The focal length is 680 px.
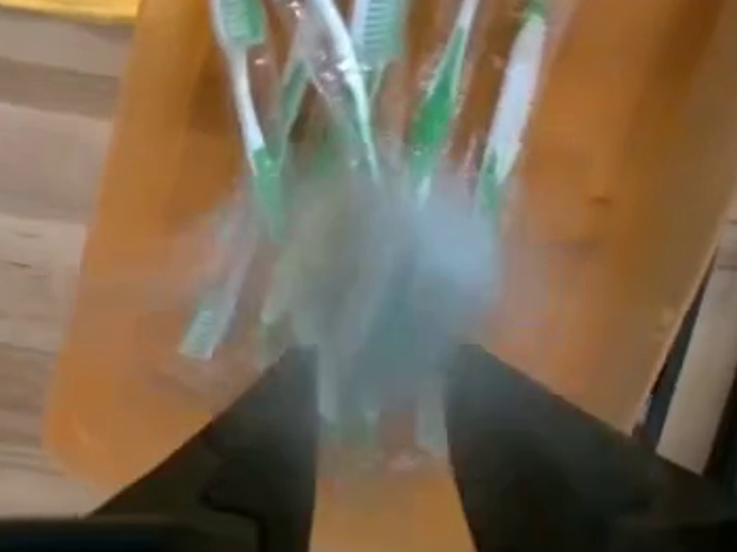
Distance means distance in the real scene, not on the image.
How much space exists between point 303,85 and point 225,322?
99 millimetres

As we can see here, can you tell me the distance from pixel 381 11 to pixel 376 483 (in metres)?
0.171

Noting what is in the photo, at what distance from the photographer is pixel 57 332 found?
0.279m

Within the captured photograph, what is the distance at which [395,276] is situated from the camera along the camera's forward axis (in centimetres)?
23.8

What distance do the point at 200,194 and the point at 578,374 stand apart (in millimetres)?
175

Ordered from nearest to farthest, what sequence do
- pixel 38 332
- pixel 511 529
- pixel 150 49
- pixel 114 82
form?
1. pixel 511 529
2. pixel 150 49
3. pixel 114 82
4. pixel 38 332

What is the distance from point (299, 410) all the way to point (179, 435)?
0.742 feet

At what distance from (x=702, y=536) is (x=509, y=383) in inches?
1.70

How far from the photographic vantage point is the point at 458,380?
9.4 centimetres

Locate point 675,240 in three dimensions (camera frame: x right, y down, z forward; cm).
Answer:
(10.9, -1.3, 24.9)

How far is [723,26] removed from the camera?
9.49 inches

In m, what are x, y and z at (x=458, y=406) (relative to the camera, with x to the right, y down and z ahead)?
(0.012, 0.018, 0.094)

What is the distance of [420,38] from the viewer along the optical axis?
0.795 feet

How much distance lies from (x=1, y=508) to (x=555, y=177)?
11.13 inches

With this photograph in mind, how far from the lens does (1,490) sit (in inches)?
11.77

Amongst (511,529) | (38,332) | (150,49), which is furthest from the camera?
(38,332)

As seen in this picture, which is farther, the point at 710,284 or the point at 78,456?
the point at 710,284

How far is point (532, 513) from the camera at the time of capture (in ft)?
0.241

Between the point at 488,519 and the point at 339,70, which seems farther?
the point at 339,70

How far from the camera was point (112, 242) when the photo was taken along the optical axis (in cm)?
25.5

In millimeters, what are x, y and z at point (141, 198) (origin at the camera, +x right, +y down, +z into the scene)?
(-89, -30, 260)

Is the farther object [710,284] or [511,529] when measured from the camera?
[710,284]

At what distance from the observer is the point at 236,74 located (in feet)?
0.752
